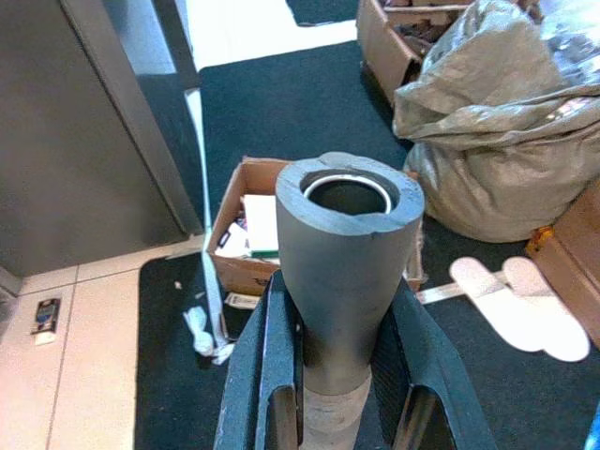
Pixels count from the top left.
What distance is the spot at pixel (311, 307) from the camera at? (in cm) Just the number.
7.3
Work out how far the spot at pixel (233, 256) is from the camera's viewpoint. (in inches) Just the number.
35.2
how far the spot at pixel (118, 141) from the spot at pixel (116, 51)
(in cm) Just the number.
20.2
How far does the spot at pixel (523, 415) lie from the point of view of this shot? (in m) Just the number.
0.778
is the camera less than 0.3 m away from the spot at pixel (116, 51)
No
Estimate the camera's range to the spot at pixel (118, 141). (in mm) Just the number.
810
